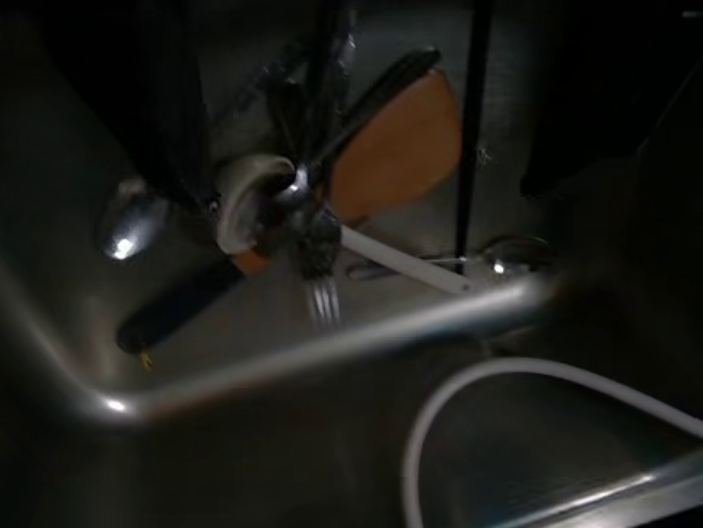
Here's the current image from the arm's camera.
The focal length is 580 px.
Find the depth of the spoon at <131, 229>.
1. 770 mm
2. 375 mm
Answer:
2. 375 mm
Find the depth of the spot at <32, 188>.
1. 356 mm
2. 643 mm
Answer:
1. 356 mm
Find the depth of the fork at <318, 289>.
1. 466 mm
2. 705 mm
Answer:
1. 466 mm
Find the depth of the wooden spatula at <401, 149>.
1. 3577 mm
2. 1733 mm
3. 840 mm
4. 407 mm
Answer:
4. 407 mm
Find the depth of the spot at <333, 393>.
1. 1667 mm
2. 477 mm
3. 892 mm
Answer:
2. 477 mm
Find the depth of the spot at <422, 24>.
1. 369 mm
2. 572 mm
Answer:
1. 369 mm
